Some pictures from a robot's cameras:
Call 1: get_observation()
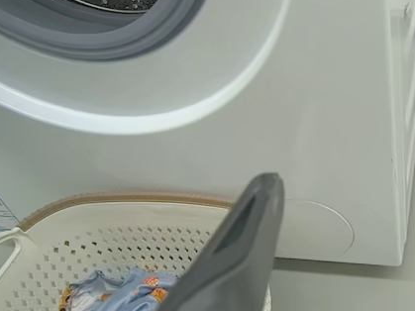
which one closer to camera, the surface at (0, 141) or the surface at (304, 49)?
surface at (304, 49)
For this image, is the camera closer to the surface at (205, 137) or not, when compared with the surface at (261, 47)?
no
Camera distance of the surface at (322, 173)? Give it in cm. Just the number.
46.9
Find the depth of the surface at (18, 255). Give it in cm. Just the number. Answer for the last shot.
58.2
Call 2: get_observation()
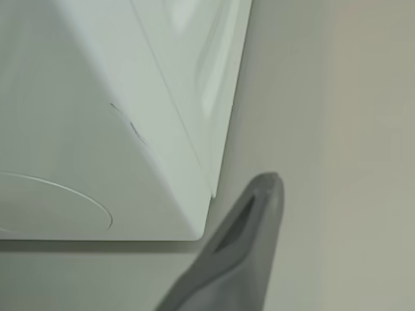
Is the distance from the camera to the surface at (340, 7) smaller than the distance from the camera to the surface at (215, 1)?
no
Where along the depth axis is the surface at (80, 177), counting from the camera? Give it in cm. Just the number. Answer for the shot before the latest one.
60.4
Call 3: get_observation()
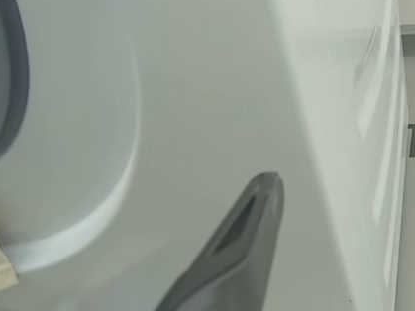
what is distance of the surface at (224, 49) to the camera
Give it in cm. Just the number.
20.4
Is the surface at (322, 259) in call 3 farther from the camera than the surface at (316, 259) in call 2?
no
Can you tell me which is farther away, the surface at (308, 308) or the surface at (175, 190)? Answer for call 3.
surface at (308, 308)
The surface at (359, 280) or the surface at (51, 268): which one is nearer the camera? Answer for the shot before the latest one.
surface at (359, 280)
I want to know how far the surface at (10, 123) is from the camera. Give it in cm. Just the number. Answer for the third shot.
30.7
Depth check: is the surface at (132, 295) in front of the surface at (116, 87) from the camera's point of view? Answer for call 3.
no
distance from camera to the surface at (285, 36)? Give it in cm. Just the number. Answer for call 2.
55.6
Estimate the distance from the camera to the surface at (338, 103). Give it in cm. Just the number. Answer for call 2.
48.5
